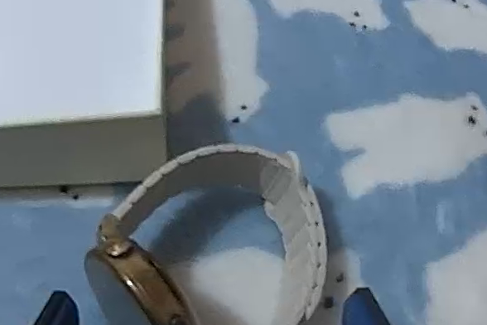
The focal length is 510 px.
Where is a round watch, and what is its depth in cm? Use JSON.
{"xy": [139, 296], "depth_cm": 11.3}
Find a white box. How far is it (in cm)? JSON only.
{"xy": [10, 60], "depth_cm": 21.5}
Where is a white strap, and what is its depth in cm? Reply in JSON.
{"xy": [272, 176], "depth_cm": 15.9}
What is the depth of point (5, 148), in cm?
15.3
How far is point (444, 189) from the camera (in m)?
0.171
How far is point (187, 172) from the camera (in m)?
0.152
